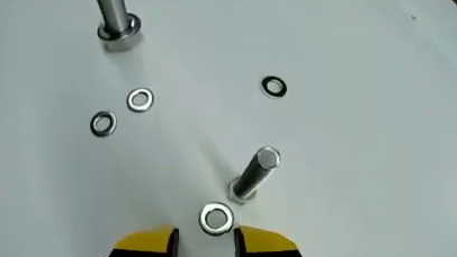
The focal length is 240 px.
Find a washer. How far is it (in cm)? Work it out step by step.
Location: (215, 206)
Edges: (199, 218), (233, 218)
Apparent size = 233 − 199 = 34 px
True size ≈ 1.9 cm
Distance = focal length × true size ÷ apparent size = 240 × 1.9 ÷ 34 = 13.4 cm
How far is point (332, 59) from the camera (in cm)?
18.2
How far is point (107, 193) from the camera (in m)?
0.13
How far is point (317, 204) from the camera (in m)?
0.13
